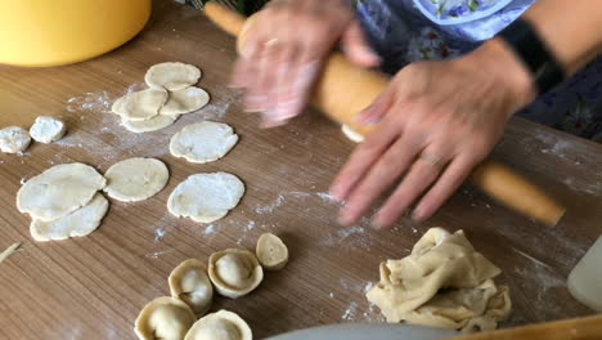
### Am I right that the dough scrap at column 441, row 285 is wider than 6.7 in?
Nope

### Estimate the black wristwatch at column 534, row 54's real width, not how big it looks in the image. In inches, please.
~0.8 in

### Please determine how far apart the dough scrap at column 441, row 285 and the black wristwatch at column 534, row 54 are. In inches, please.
~7.2 in

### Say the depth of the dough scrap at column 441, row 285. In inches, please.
~24.0 in

